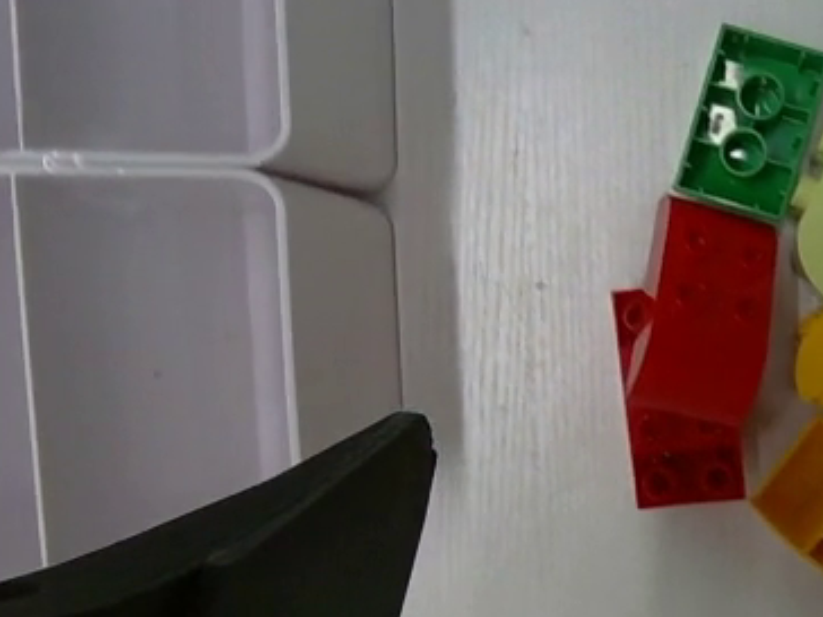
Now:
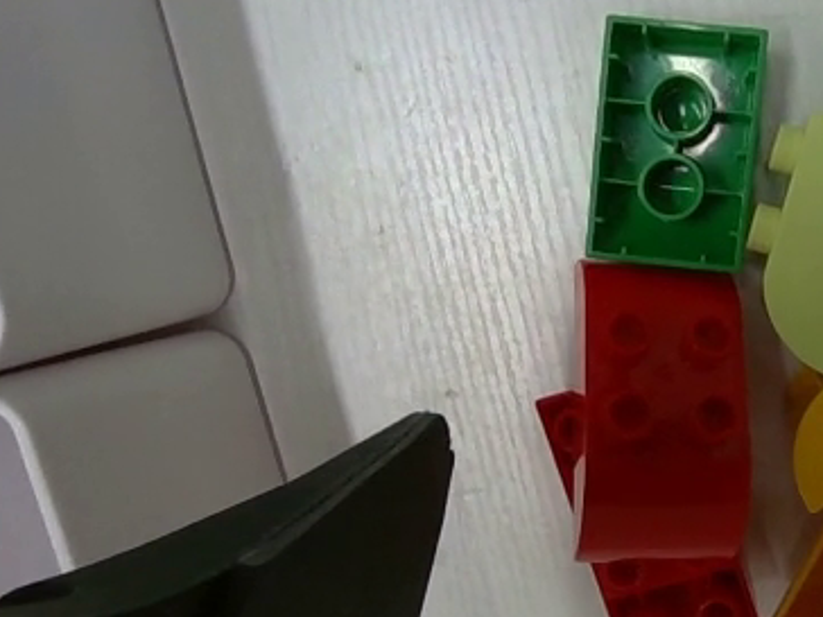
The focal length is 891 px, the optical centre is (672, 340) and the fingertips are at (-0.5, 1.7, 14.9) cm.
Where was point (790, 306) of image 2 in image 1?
[812, 250]
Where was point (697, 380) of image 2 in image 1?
[738, 288]
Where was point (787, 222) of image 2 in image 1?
[821, 191]
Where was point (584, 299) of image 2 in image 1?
[665, 222]
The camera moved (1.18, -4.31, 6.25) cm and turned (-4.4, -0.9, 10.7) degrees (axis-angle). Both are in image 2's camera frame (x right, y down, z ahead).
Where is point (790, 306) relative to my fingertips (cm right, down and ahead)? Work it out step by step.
In image 1: (812, 250)
Lens distortion: small
Without the rotation = (812, 250) rotated by (4.4, 0.9, -10.7) degrees = (802, 154)
Parallax in y = 154 - 306 = -152 px
Pixels from centre = 154 - 340 = -186 px
Depth = (focal length * move down - pixels from centre * move ahead) / parallax = (891 * (-4.31) - (-186) * 6.25) / (-152) = (-3840.21 - (-1162.5)) / (-152) = -2677.71 / (-152) = 17.6 cm
Right of the camera = (x - centre x) * depth / focal length = (790 - 672) * 17.6 / 891 = 2.3 cm
Down from the camera = (y - centre y) * depth / focal length = (306 - 340) * 17.6 / 891 = -0.7 cm
From the fingertips = (right, down, depth) - fingertips = (2.3, -0.7, 17.6) - (-0.5, 1.7, 14.9) = (2.8, -2.4, 2.7) cm
Would the fingertips close on that exact spot? no
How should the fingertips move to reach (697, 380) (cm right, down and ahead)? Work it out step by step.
In image 1: (738, 288)
Lens distortion: small
Without the rotation = (738, 288) rotated by (4.4, 0.9, -10.7) degrees = (735, 206)
Parallax in y = 206 - 380 = -174 px
Pixels from centre = 206 - 340 = -134 px
Depth = (focal length * move down - pixels from centre * move ahead) / parallax = (891 * (-4.31) - (-134) * 6.25) / (-174) = (-3840.21 - (-837.5)) / (-174) = -3002.71 / (-174) = 17.3 cm
Right of the camera = (x - centre x) * depth / focal length = (697 - 672) * 17.3 / 891 = 0.5 cm
Down from the camera = (y - centre y) * depth / focal length = (380 - 340) * 17.3 / 891 = 0.8 cm
From the fingertips = (right, down, depth) - fingertips = (0.5, 0.8, 17.3) - (-0.5, 1.7, 14.9) = (1.0, -0.9, 2.4) cm
Would the fingertips close on that exact spot? no
